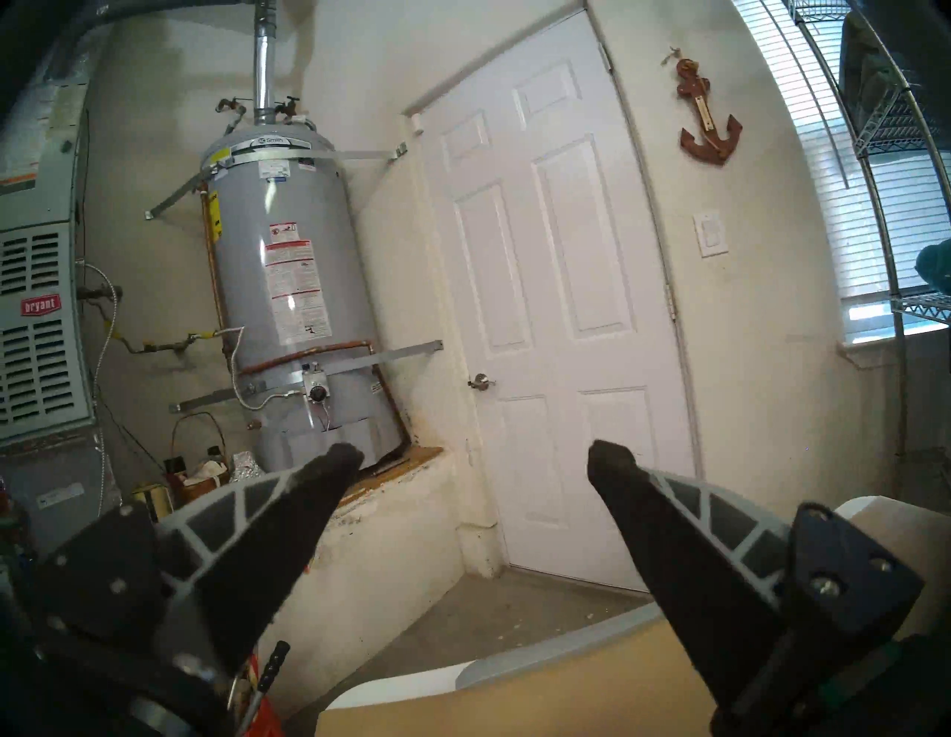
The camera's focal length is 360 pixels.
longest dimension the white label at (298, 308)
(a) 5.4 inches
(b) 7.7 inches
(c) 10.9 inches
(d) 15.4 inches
(d) 15.4 inches
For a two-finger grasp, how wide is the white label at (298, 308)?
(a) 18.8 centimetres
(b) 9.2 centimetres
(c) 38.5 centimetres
(a) 18.8 centimetres
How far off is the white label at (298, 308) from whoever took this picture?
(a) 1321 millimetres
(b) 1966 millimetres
(a) 1321 millimetres
